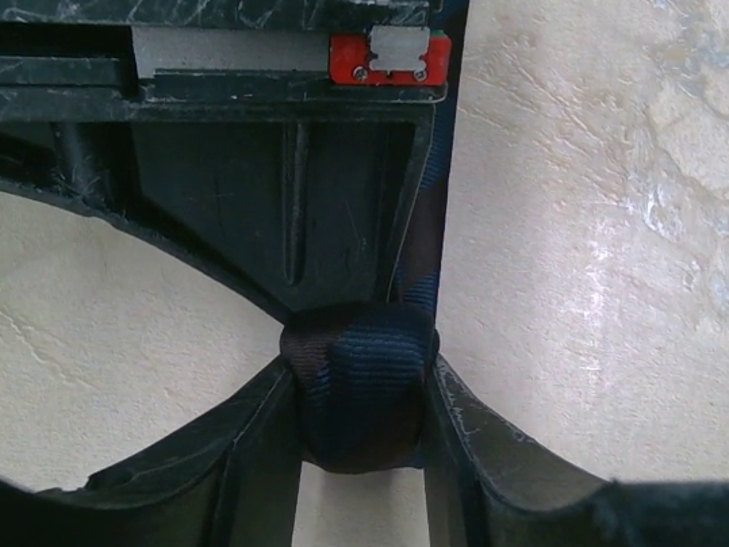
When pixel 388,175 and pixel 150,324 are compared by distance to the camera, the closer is pixel 388,175.
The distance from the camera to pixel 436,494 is 11.1 cm.
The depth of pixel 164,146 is 11.4 cm.
